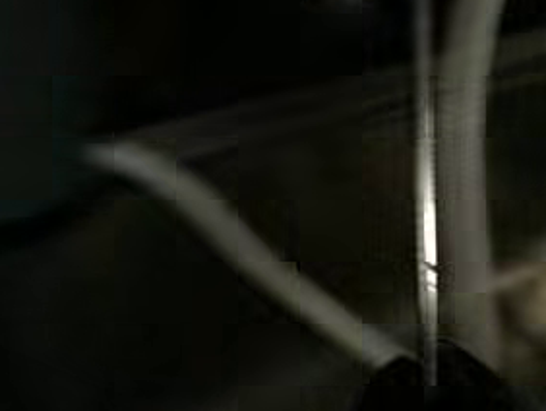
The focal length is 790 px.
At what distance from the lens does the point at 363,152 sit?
0.41 m

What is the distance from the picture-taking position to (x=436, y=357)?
0.10 m

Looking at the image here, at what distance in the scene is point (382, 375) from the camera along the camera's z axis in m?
0.10

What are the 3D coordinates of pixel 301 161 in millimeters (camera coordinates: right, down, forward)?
(15, -21, 400)

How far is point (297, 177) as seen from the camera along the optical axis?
402 millimetres

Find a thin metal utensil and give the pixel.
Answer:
[423,214]

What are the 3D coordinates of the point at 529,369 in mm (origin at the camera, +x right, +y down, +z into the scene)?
(169, 108, 499)

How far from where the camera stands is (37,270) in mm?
330

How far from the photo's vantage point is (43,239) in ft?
1.09

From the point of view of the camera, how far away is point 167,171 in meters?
0.35

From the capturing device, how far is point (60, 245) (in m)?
0.34
